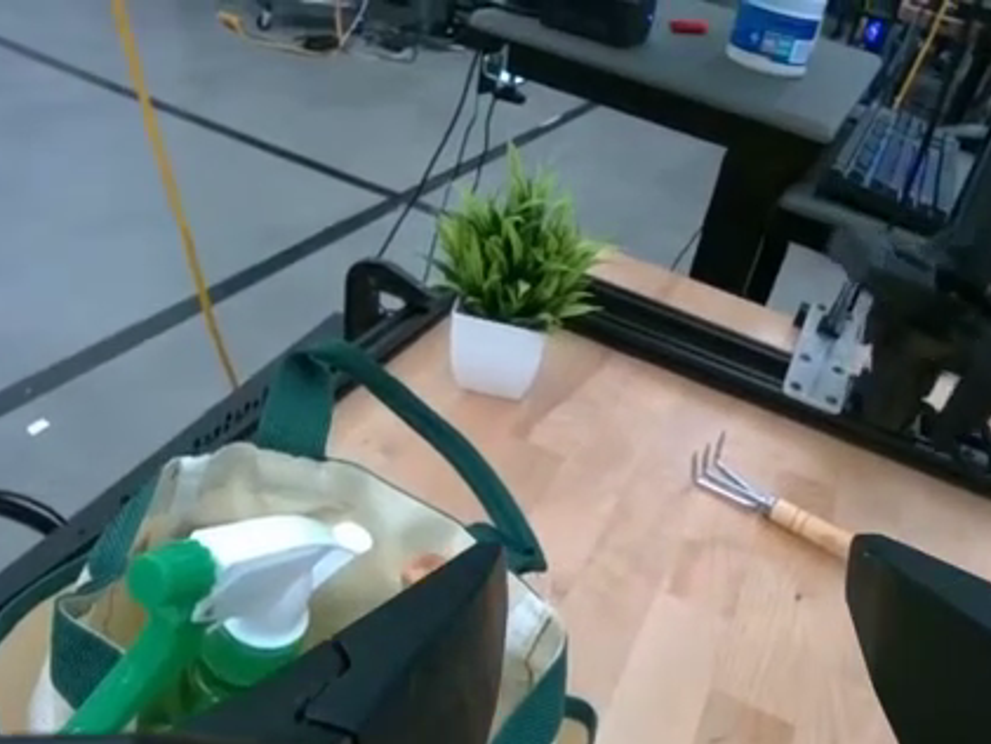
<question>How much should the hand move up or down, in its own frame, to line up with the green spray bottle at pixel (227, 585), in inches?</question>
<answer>Move the gripper 1.9 inches down.</answer>
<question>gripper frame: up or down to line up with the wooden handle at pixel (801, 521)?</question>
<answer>Move the gripper down.</answer>
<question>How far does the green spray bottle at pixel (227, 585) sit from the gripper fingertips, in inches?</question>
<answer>About 5.5 inches.</answer>
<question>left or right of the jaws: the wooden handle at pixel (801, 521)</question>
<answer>The answer is right.</answer>
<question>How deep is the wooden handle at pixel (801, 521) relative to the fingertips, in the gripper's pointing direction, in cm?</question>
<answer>37.0 centimeters ahead.</answer>
